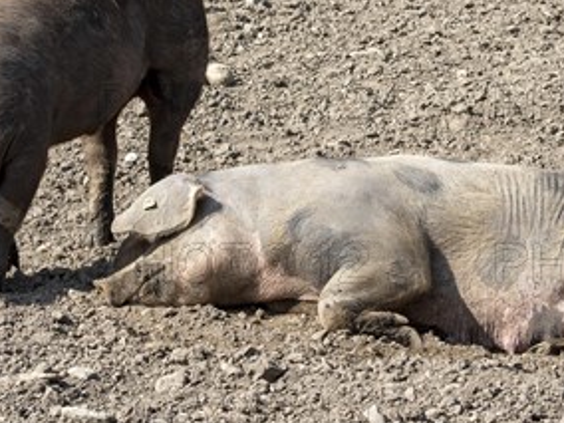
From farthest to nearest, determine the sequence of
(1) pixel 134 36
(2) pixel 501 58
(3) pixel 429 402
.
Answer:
(2) pixel 501 58 → (1) pixel 134 36 → (3) pixel 429 402

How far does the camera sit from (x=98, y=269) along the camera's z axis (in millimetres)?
18509

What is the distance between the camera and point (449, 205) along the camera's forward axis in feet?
57.3

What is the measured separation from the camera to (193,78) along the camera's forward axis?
19927mm

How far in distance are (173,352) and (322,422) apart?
55.2 inches

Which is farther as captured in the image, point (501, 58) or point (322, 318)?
point (501, 58)

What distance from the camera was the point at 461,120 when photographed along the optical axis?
21.1 metres

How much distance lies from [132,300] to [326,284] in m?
0.86

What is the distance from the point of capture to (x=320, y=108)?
2149cm

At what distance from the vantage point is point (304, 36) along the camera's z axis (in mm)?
23082

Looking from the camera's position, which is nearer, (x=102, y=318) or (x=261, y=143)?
(x=102, y=318)

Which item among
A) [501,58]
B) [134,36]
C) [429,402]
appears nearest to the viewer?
[429,402]

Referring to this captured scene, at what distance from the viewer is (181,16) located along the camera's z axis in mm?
19696

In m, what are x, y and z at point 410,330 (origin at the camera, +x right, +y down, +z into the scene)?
(0.48, 0.45, 16.91)

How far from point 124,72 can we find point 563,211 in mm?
2337

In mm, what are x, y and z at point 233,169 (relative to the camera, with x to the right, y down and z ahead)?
(-196, -168, 17971)

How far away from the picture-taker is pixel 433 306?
57.0 ft

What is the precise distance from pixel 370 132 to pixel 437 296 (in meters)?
3.67

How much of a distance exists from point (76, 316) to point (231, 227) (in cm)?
73

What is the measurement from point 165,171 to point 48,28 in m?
1.99

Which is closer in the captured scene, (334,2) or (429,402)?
(429,402)

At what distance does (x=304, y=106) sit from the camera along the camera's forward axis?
70.6 ft

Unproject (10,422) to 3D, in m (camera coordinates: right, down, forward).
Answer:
(-0.91, 0.71, 14.98)
